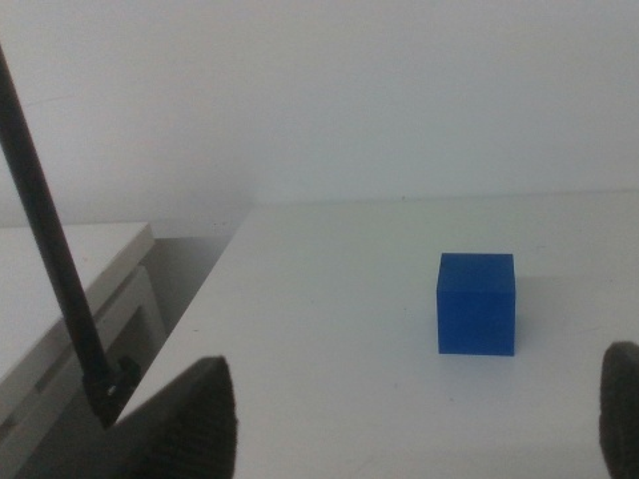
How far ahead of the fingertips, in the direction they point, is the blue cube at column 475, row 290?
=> 0.25 m forward.
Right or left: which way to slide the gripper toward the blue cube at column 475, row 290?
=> Right for the blue cube at column 475, row 290.
